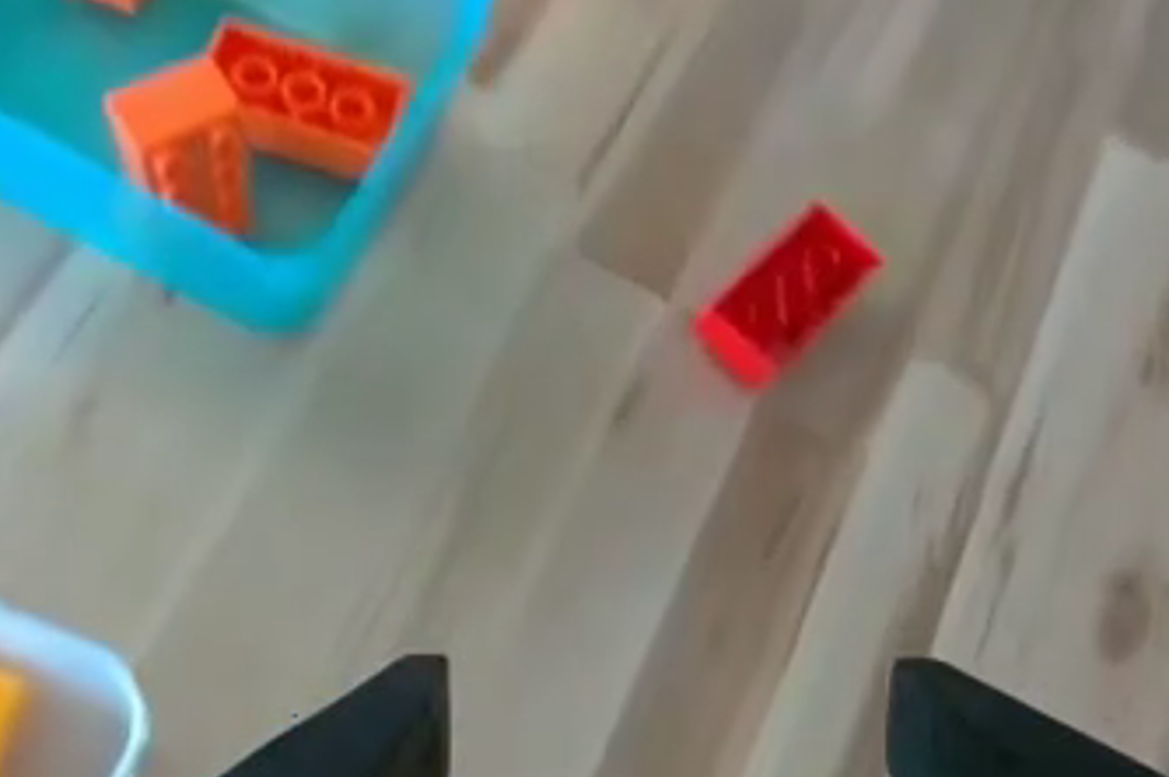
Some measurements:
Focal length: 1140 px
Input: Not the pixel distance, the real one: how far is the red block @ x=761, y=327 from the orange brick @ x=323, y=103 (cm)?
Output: 16.2 cm
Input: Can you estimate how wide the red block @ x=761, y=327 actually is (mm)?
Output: 33 mm
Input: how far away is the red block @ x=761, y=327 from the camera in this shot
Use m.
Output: 0.385 m
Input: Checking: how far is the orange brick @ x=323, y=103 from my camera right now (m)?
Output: 0.370 m
